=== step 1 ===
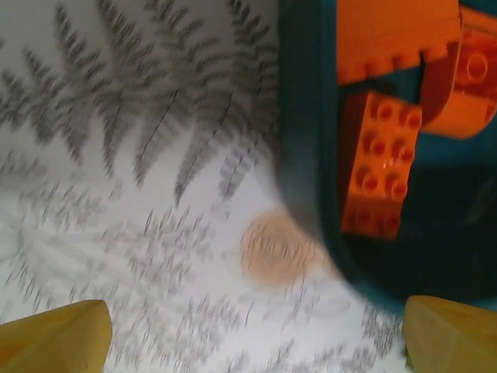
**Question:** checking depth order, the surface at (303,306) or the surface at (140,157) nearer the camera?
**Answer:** The surface at (140,157).

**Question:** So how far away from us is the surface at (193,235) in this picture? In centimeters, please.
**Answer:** About 15.5 cm.

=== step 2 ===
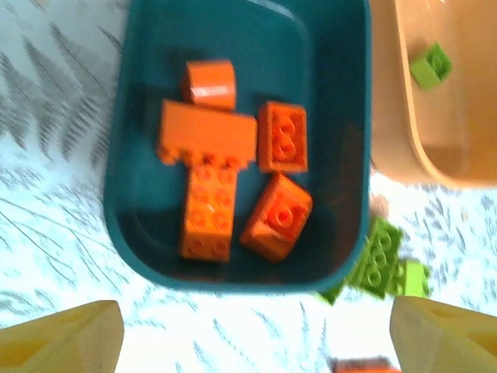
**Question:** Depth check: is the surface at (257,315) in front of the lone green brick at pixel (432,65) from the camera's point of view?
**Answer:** Yes.

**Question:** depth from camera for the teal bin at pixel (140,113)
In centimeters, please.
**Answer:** About 23.7 cm.

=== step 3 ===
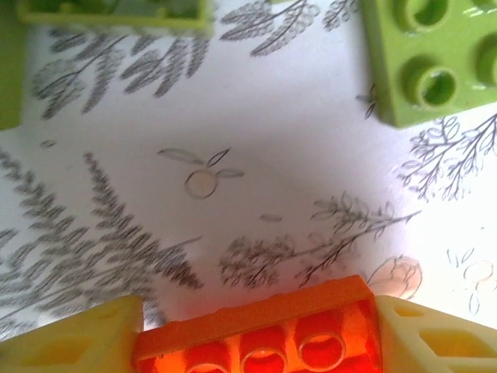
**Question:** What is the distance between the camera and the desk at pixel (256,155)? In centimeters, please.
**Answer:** About 8.8 cm.

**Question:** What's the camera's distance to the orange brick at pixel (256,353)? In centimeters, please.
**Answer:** About 8.8 cm.

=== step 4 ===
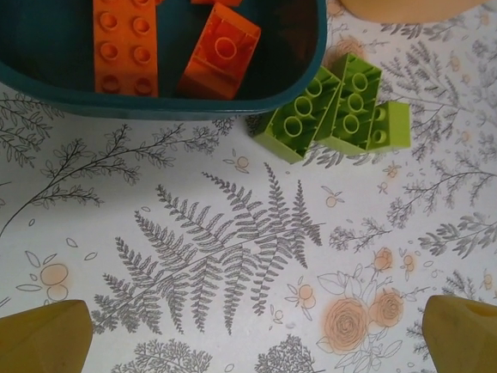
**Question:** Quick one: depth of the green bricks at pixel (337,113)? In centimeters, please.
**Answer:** About 23.6 cm.

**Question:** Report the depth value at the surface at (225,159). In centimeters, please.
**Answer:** About 21.6 cm.

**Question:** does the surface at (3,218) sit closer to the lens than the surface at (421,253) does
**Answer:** Yes.

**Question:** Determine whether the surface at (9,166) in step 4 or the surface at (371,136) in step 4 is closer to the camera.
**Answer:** The surface at (9,166) in step 4.

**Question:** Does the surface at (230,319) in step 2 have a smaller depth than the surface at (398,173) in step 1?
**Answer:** No.

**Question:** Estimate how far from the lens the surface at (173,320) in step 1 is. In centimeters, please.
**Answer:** About 15.6 cm.

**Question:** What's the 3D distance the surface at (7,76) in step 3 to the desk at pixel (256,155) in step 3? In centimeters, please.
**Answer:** About 5.9 cm.

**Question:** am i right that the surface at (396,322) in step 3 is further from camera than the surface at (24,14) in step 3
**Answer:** Yes.

